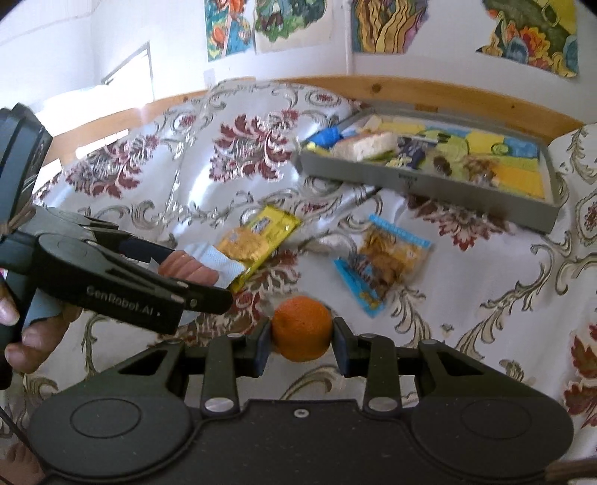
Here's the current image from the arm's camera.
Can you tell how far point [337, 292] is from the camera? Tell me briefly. The camera sees point [337, 292] at a depth of 27.3 centimetres.
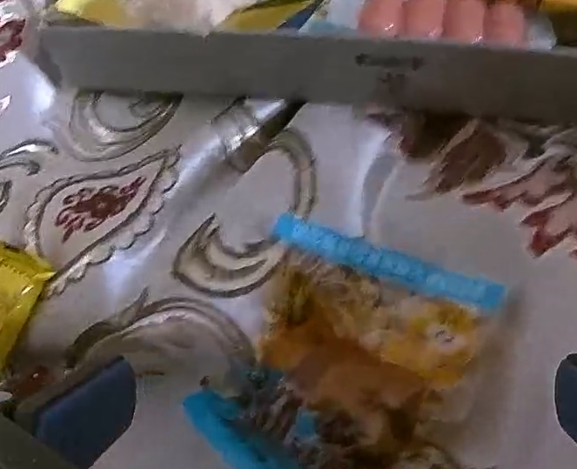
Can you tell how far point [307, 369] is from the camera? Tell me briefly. The camera sees point [307, 369] at a depth of 18.6 centimetres.
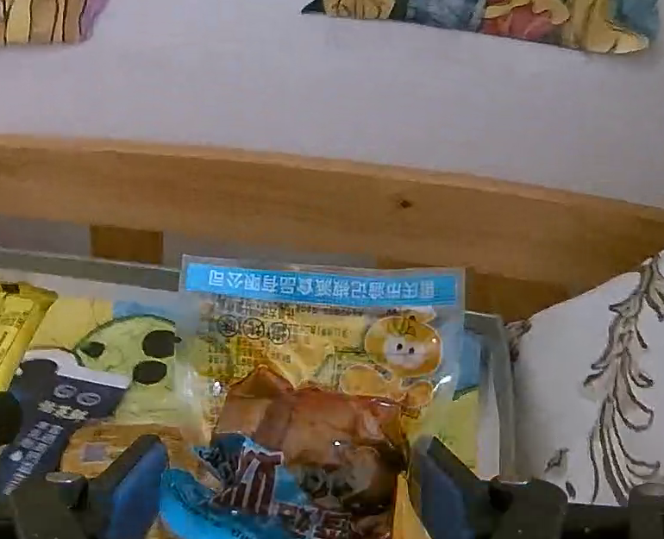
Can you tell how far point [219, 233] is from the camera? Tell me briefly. The camera sees point [219, 233] at a depth of 39.6 centimetres.
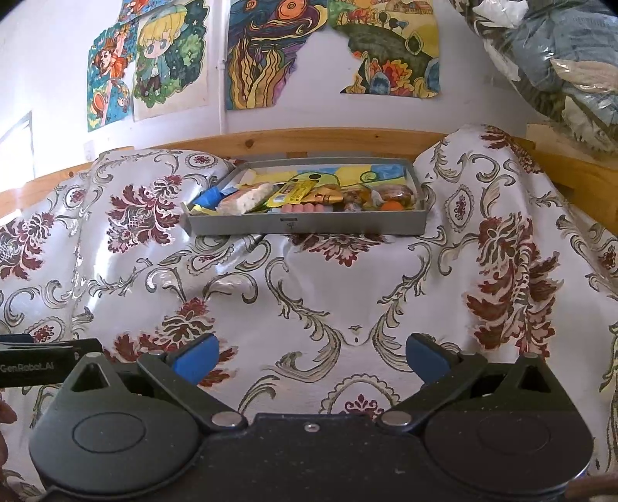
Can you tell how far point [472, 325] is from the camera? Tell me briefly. The camera sees point [472, 325] at a depth of 22.4 centimetres.
